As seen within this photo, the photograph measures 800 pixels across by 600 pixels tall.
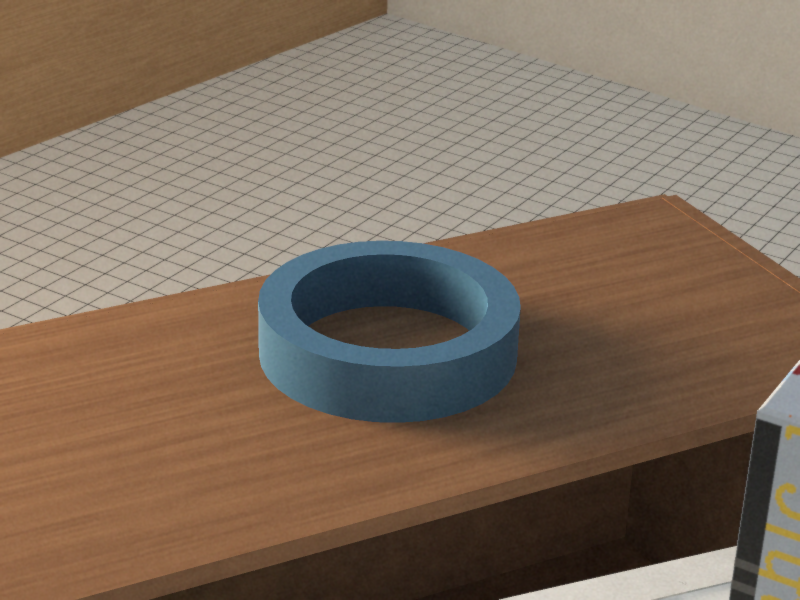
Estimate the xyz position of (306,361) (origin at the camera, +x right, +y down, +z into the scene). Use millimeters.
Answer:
(-34, 23, 626)

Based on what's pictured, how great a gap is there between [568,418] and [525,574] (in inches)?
9.97

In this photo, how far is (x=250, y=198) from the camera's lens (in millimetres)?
3606

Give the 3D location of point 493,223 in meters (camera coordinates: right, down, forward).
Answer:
(0.193, -0.158, 3.533)

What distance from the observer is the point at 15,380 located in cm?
64.6

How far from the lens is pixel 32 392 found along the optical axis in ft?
2.095

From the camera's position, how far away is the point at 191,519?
571 mm

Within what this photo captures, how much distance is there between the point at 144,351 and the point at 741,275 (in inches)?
10.18

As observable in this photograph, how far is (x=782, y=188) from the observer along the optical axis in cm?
372.6

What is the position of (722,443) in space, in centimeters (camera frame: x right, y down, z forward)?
(15.1, 6.7, 79.9)

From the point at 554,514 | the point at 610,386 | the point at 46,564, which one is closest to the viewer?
the point at 46,564

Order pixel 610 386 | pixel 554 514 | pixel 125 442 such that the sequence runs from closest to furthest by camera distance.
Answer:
pixel 125 442 < pixel 610 386 < pixel 554 514

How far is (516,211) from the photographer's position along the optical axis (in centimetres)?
358.6

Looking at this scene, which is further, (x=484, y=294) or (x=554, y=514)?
(x=554, y=514)

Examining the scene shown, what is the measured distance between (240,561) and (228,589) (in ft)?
0.784

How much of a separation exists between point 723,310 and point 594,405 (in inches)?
3.87

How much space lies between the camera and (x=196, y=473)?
595 millimetres

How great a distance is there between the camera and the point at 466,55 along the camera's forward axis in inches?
173.01

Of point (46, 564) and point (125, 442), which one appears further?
point (125, 442)

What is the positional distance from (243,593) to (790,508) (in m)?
0.531

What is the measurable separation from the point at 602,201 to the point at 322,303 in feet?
9.822

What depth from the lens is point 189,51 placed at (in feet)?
13.480
